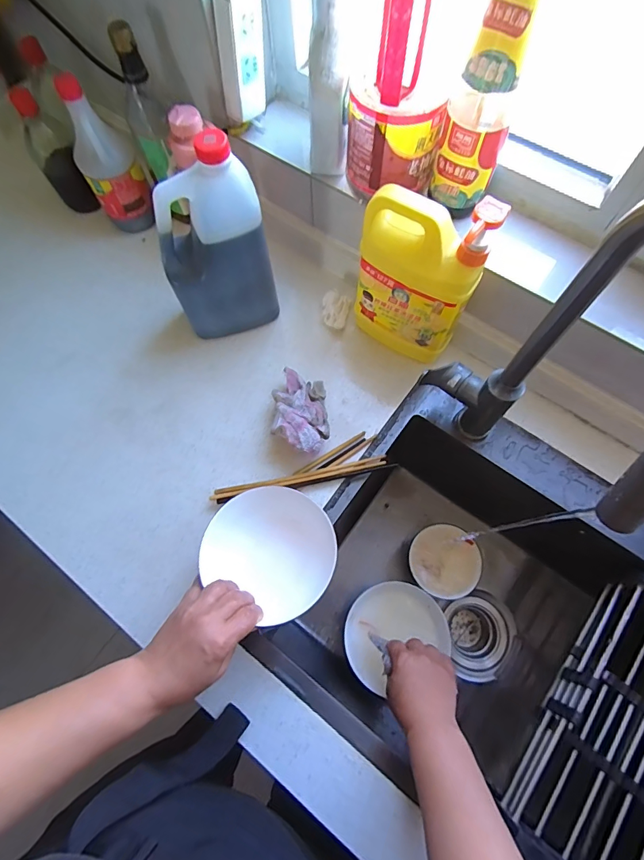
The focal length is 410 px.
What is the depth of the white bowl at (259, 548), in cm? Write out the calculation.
Endpoints: (268, 486), (268, 627)
Actual size ≈ 15.8 cm
Apparent size = 627 − 486 = 141 px
Distance = focal length × actual size ÷ apparent size = 410 × 15.8 ÷ 141 = 45.9 cm
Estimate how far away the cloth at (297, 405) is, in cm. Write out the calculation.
Endpoints: (296, 372), (296, 449)
Actual size ≈ 10.5 cm
Apparent size = 449 − 372 = 77 px
Distance = focal length × actual size ÷ apparent size = 410 × 10.5 ÷ 77 = 55.9 cm
